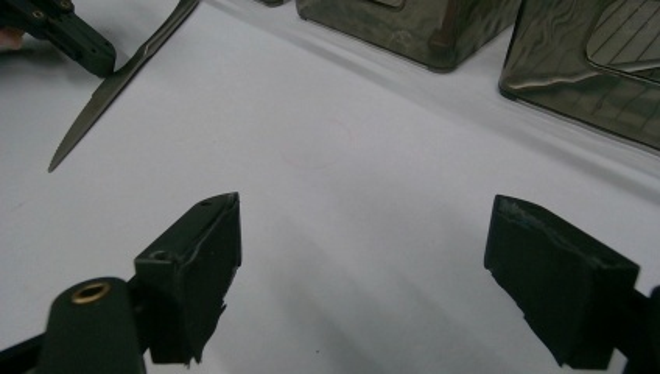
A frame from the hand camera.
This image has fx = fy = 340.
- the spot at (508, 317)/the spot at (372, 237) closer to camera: The spot at (508, 317)
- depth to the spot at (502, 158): 16.2 cm
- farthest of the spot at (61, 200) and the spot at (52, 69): The spot at (52, 69)
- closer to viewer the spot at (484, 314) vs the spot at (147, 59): The spot at (484, 314)
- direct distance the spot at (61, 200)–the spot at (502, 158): 22.9 cm
